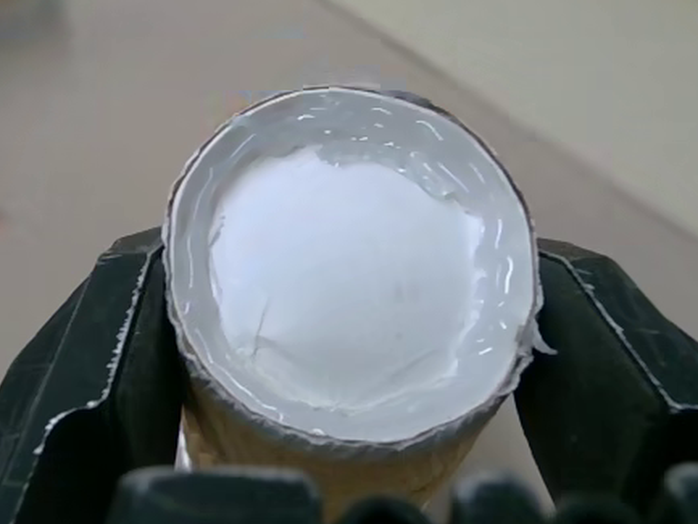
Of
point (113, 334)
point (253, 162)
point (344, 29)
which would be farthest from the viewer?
point (344, 29)

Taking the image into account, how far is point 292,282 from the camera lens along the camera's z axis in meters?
0.079

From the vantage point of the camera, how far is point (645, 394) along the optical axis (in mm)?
65

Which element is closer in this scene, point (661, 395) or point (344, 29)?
point (661, 395)

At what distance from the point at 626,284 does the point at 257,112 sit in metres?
0.051

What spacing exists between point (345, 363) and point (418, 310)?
0.012 metres

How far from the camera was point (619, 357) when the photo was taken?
0.224 feet

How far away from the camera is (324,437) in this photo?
0.226 ft

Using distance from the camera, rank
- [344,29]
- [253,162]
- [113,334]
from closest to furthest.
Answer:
1. [113,334]
2. [253,162]
3. [344,29]

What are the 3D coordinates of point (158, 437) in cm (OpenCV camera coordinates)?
(-2.1, 1.9, 7.0)

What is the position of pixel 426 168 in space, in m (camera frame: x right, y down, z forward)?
(0.011, -0.013, 0.089)

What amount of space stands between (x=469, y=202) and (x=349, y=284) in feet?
0.069

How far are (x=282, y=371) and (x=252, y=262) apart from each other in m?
0.015

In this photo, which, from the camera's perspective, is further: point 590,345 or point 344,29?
point 344,29

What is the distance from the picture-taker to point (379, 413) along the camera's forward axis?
7.3 cm

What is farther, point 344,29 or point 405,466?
point 344,29

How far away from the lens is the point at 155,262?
7.9cm

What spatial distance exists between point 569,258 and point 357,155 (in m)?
0.031

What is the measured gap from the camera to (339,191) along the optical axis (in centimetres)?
8.7

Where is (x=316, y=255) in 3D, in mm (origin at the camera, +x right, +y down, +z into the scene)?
(-4, -1, 82)

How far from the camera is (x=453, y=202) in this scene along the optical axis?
3.47 inches

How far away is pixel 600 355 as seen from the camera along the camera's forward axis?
0.233 feet
